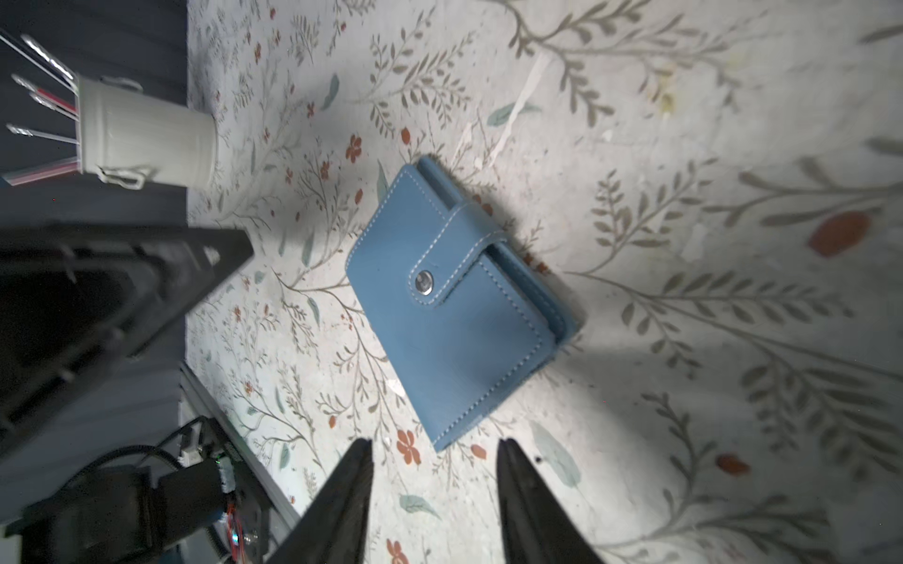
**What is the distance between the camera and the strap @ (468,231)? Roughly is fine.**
120mm

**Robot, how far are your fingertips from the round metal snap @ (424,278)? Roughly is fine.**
62mm

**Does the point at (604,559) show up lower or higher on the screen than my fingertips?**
Lower

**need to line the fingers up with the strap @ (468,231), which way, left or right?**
Right

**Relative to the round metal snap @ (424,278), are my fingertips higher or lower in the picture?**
Lower

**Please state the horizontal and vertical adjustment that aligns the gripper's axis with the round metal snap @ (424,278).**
7mm to the left and 28mm up

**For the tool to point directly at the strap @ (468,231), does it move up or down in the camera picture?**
Up

